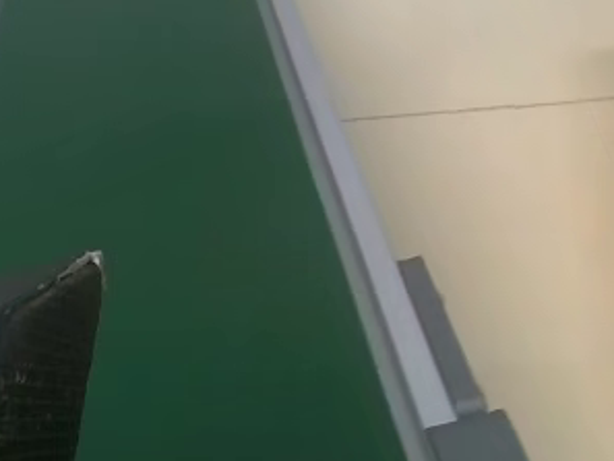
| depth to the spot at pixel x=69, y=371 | 0.088 m |
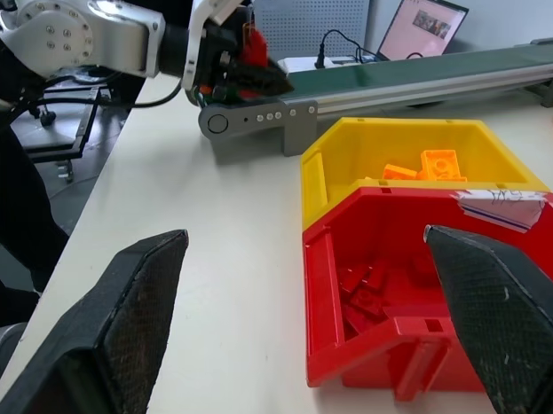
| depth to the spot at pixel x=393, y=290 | 0.256 m |
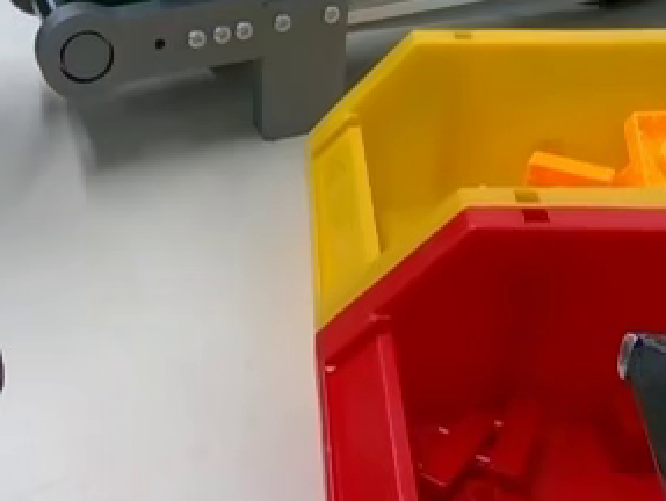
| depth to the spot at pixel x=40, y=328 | 0.312 m |
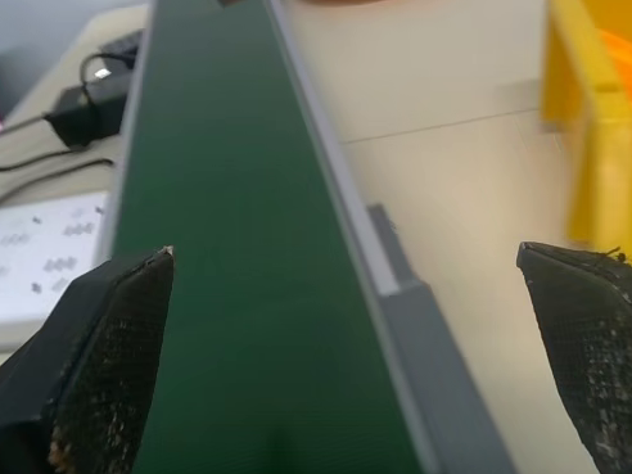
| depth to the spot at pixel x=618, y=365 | 0.072 m |
